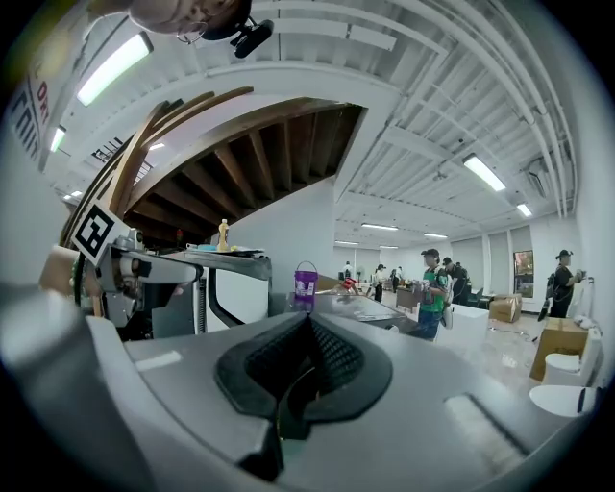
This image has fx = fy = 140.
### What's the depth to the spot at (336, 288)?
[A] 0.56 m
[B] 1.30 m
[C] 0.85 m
[B]

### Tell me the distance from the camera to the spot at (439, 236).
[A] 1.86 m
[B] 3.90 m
[B]

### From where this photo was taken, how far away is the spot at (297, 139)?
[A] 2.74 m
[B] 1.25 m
[B]

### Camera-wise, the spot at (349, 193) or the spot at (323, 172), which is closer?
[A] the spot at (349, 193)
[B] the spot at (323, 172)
[B]

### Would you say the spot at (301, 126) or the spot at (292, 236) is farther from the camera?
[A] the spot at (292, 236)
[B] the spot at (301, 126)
[A]

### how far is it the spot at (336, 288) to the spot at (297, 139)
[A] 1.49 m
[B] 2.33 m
[A]

